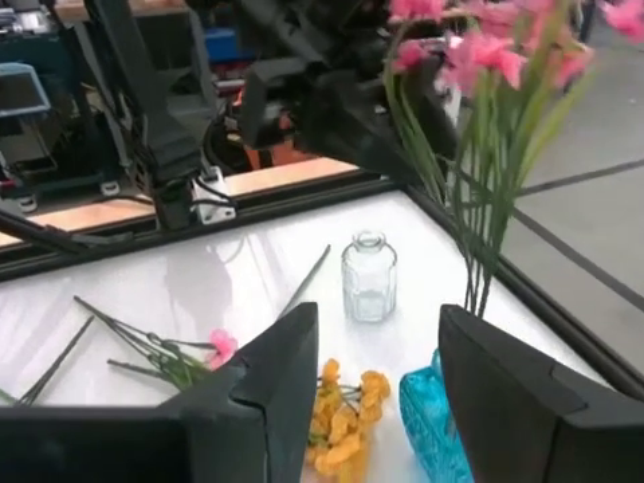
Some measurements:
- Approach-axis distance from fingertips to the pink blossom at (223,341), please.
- 0.226 m
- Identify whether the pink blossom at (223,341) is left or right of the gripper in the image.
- left
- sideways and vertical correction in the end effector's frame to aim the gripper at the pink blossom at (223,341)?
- left by 0.113 m, down by 0.156 m
